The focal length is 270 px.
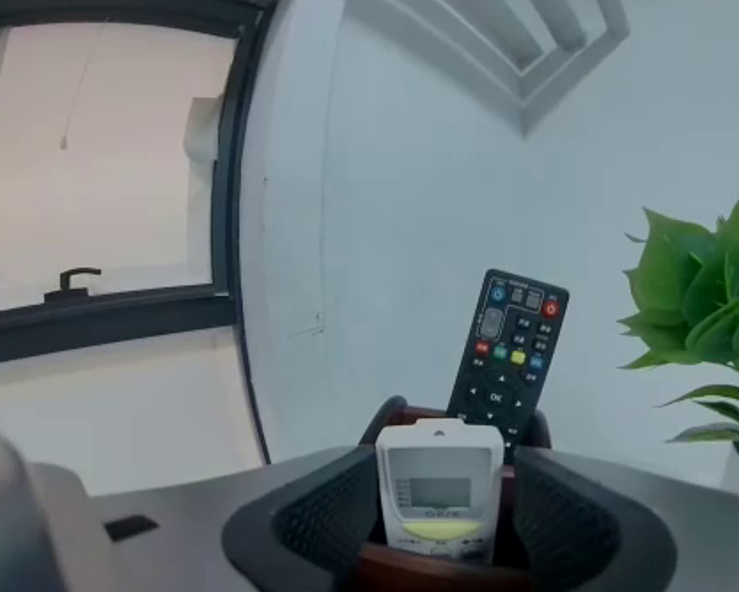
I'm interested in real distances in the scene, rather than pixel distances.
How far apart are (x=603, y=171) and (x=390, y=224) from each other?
2.756 ft

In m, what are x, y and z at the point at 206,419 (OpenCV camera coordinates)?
(-0.490, 0.340, 0.717)

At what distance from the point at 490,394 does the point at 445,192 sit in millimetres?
700

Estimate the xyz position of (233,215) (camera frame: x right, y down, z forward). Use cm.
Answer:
(-34.0, -19.8, 65.5)

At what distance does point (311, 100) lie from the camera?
1.513 feet

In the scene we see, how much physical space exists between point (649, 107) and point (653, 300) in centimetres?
111.9

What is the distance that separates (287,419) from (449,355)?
470mm

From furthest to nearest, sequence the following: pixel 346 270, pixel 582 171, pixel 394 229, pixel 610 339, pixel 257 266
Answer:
pixel 582 171 → pixel 610 339 → pixel 394 229 → pixel 346 270 → pixel 257 266

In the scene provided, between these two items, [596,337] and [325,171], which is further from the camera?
[596,337]

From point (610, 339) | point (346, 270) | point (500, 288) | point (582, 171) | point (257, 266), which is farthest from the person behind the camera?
point (582, 171)

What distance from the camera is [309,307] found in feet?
1.654

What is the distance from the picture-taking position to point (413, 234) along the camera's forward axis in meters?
0.657

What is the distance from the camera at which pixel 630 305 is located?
2.099 feet

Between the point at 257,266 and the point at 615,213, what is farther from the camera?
the point at 615,213

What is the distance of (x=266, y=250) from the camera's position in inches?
17.86

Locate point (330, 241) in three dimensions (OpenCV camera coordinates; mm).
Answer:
(-76, -104, 528)

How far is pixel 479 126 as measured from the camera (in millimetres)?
798

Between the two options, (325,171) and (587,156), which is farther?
(587,156)

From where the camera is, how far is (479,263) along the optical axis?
808mm

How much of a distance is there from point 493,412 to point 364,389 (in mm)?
485

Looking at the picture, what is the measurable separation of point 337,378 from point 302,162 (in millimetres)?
414

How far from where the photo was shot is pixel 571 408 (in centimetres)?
79.6

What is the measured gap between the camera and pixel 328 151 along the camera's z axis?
51.6cm
